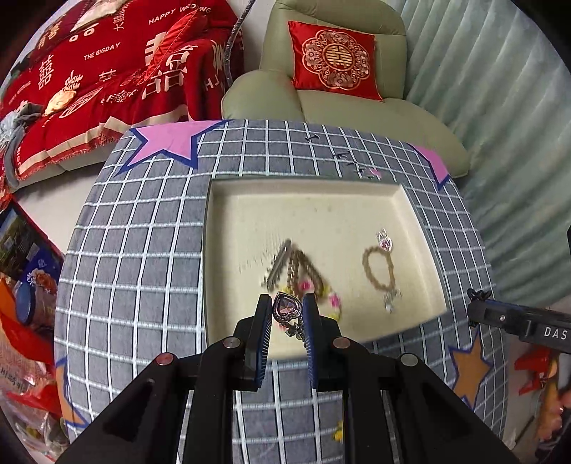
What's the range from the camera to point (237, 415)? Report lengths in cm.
approximately 16.9 centimetres

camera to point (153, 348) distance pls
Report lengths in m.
approximately 0.185 metres

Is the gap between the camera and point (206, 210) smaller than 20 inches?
yes

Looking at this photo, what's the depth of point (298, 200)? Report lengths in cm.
approximately 29.9 centimetres

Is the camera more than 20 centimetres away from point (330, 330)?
no

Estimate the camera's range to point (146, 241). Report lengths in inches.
approximately 9.4 inches

